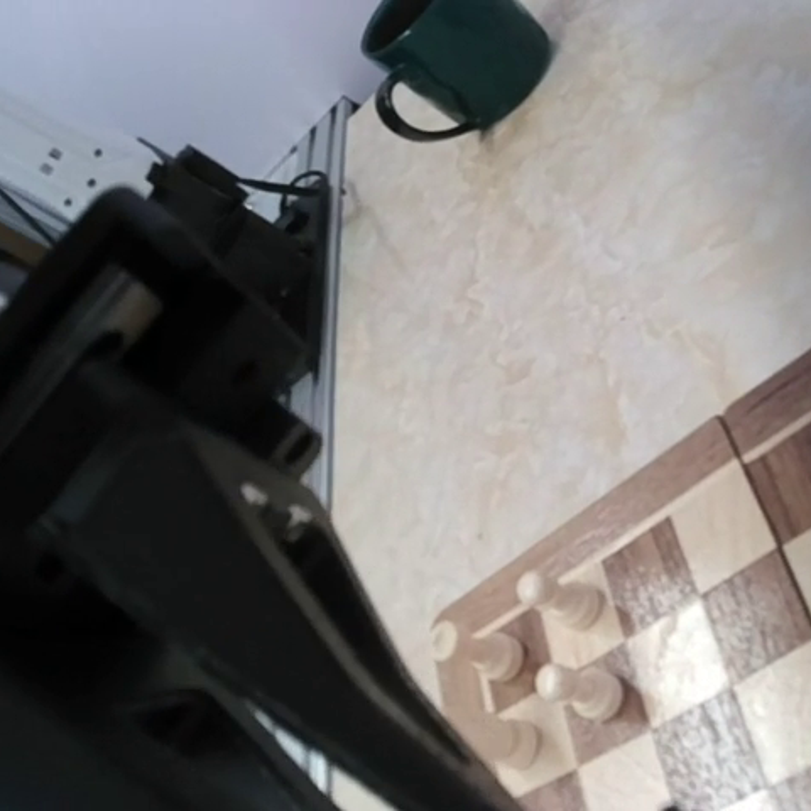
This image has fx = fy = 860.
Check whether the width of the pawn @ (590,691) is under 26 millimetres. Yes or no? Yes.
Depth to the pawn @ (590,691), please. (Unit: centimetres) 25
